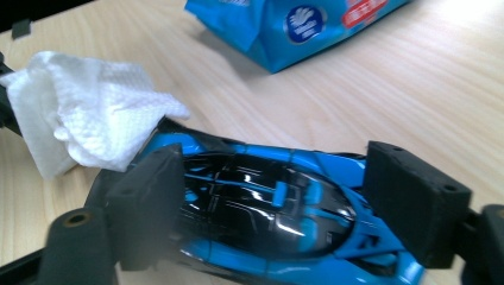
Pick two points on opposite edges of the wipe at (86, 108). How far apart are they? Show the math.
True size: about 7.3 cm
Endpoints: (24, 139), (149, 79)
Apparent size = sqrt((149 - 24)^2 + (139 - 79)^2) = 139 px
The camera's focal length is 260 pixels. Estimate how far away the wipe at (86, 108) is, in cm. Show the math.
Distance from the camera = focal length * true size / apparent size = 260 * 7.3 / 139 = 13.7 cm
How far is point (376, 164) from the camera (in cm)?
9.0
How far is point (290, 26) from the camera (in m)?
0.191
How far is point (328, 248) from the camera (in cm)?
10.2
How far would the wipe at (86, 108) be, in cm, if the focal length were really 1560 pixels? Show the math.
Distance from the camera = focal length * true size / apparent size = 1560 * 7.3 / 139 = 81.9 cm
